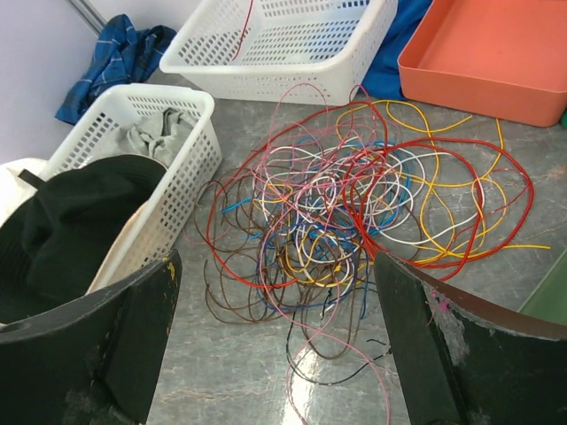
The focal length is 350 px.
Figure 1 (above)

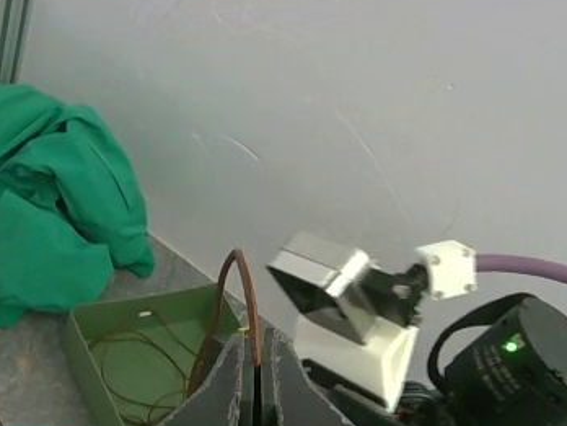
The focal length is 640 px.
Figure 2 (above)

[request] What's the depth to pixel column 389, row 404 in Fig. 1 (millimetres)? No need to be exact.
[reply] 316 millimetres
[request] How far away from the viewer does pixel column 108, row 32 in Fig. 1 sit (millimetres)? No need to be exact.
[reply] 745 millimetres
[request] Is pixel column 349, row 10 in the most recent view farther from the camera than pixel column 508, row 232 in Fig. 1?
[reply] yes
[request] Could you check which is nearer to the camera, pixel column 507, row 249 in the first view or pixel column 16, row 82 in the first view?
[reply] pixel column 507, row 249 in the first view
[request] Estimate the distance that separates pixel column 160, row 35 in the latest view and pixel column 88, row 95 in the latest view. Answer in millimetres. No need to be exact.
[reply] 154 millimetres
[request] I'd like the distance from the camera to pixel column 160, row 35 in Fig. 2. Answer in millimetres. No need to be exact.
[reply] 784 millimetres
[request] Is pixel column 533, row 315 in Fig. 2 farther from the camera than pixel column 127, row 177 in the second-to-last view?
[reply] no
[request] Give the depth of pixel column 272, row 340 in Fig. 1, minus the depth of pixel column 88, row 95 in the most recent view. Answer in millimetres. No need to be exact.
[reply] -485 millimetres
